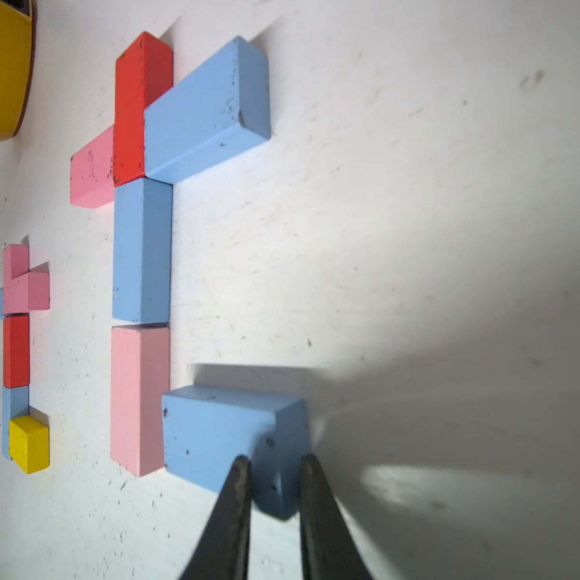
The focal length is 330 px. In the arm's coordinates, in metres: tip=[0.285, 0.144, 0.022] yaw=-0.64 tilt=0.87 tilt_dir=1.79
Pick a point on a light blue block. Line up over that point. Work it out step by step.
Light blue block: pixel (216, 437)
Spot straight below the gripper: (277, 472)
Error right in the picture ≈ -0.023 m
Error up in the picture ≈ 0.005 m
Picture right, in the arm's axes = (cos(yaw), sin(yaw)) = (cos(-0.64), sin(-0.64)) = (0.802, -0.597)
Picture up, in the arm's axes = (-sin(yaw), cos(yaw)) = (0.597, 0.802)
Move = error right × picture right + error up × picture up = -0.023 × (0.802, -0.597) + 0.005 × (0.597, 0.802) = (-0.015, 0.018) m
Goal = tip + move = (0.285, 0.144) + (-0.015, 0.018) = (0.270, 0.162) m
Length of the move = √((-0.015)² + 0.018²) = 0.023 m
Already lined up (within 0.02 m)? 0.023 ≥ 0.02, so no
